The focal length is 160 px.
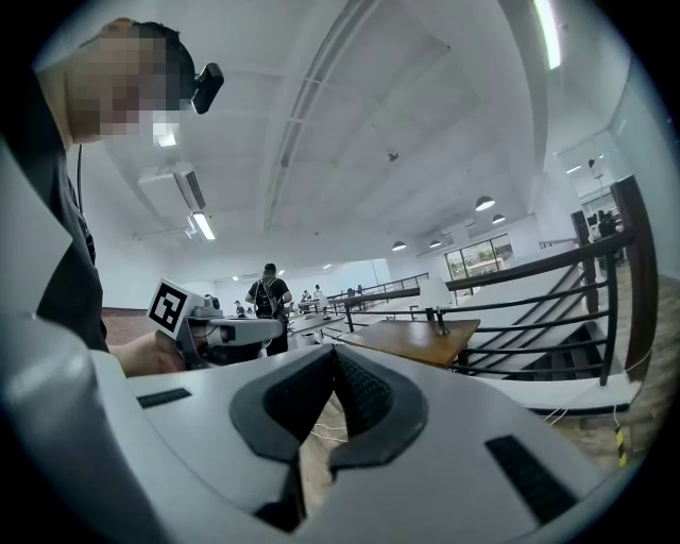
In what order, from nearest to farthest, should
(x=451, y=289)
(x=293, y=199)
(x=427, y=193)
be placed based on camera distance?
(x=451, y=289), (x=293, y=199), (x=427, y=193)

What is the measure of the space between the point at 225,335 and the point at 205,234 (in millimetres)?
3973

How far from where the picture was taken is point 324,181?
3411 millimetres

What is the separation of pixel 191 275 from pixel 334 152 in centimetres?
531.6

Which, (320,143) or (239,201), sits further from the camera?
(239,201)

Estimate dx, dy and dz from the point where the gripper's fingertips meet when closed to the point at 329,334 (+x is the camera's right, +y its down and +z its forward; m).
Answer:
(-0.209, 1.382, 3.274)

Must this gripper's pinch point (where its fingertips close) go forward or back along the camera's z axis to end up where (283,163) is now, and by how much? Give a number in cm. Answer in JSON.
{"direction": "forward", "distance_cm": 227.2}

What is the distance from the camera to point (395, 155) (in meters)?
2.086

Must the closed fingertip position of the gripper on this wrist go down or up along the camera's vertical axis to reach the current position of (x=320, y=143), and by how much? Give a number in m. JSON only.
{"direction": "up", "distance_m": 2.285}

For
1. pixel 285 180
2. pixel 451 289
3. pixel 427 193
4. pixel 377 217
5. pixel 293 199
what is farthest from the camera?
pixel 377 217

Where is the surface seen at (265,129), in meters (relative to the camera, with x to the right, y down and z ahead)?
(-1.099, -2.067, 1.785)

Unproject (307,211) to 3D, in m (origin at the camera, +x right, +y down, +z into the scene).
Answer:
(-0.923, -1.645, 4.411)

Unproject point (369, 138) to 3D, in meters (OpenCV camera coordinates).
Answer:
(0.551, -2.442, 2.486)

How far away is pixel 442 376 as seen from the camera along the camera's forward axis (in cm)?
6.1

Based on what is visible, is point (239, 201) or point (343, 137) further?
point (239, 201)

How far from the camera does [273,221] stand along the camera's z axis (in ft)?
14.061

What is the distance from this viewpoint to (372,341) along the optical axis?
115.9 centimetres

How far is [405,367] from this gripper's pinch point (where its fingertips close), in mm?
53

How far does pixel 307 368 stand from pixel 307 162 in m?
3.476

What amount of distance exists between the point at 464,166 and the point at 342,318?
490.3 centimetres

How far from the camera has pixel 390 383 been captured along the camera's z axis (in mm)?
62

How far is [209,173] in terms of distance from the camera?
2.148 metres

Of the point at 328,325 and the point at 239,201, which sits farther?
the point at 239,201

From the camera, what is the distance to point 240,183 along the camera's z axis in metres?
2.649

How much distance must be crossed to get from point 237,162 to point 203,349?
10.539 feet

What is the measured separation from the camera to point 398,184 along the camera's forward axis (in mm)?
3949

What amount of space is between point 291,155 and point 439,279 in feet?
9.068
